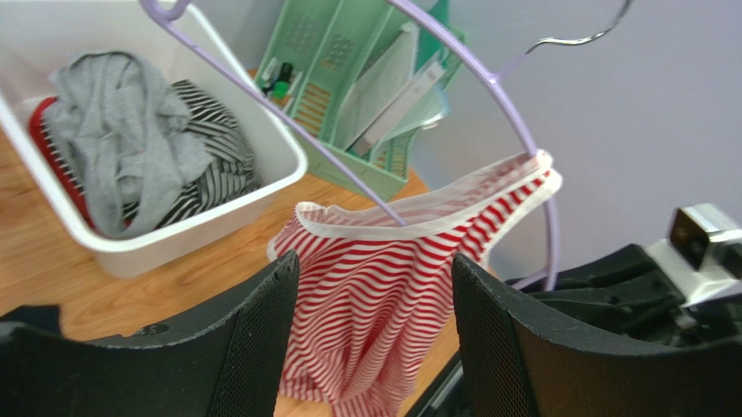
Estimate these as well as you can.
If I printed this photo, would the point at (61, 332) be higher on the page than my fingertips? no
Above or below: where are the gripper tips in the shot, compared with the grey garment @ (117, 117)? below
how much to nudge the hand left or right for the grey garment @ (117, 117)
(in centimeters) left by 30.2
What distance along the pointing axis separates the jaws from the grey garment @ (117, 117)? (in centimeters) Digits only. 27.7
